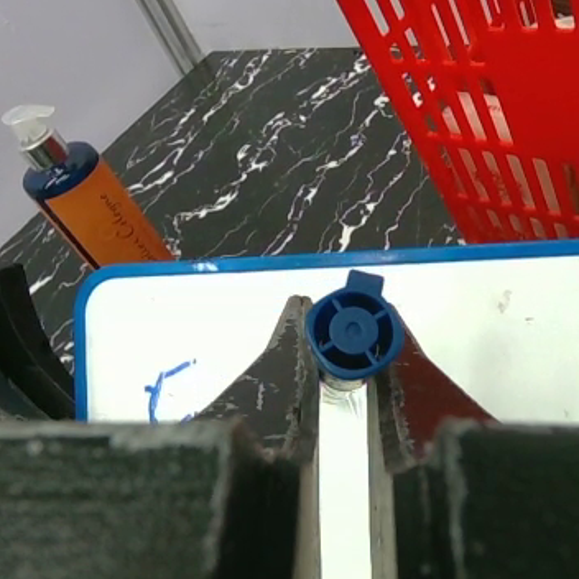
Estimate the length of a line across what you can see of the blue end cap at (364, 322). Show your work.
True size ≈ 1.4 cm
Endpoints: (312, 344), (394, 310)
Size in pixels = √((394 - 312)² + (344 - 310)²) = 89 px
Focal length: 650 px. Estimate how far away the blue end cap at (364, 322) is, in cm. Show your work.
Depth = focal length × true size / size in pixels = 650 × 1.4 / 89 = 10.2 cm
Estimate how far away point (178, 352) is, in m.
0.262
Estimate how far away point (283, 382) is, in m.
0.094
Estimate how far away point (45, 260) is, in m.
0.630
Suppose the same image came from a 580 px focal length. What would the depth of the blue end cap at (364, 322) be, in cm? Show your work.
Depth = focal length × true size / size in pixels = 580 × 1.4 / 89 = 9.1 cm
